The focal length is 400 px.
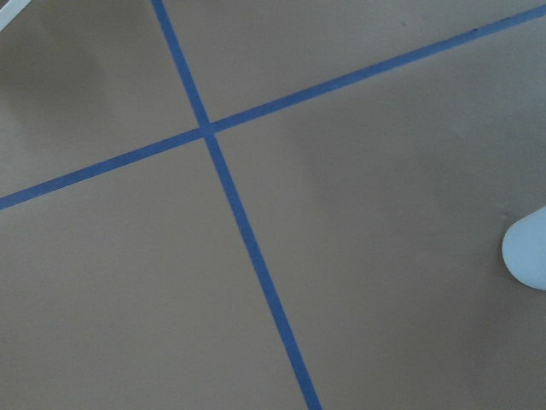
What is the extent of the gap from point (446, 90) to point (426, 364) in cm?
23.8

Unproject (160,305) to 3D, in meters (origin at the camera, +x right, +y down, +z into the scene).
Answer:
(-0.095, 0.083, 0.335)

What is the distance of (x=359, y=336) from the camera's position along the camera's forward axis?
0.331 m

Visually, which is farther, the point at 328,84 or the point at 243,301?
the point at 328,84

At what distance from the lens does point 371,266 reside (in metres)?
0.338

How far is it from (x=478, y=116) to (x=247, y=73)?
0.210 metres

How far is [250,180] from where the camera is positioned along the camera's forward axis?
348 mm

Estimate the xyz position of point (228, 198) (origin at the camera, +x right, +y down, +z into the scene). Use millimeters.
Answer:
(-40, -8, 346)

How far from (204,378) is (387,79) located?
0.305 metres

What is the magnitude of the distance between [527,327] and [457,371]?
7.0cm

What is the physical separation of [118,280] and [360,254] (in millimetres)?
208

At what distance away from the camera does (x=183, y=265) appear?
33.9 centimetres

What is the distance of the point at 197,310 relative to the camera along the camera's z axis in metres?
0.334

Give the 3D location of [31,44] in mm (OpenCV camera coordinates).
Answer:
(-224, -150, 365)

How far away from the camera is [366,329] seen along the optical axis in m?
0.332

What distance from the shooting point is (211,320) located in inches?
13.13

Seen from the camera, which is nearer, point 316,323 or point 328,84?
point 316,323

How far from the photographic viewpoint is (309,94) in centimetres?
35.8

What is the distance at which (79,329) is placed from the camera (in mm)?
333

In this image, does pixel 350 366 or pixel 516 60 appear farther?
pixel 516 60

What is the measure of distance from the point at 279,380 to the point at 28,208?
0.858 ft
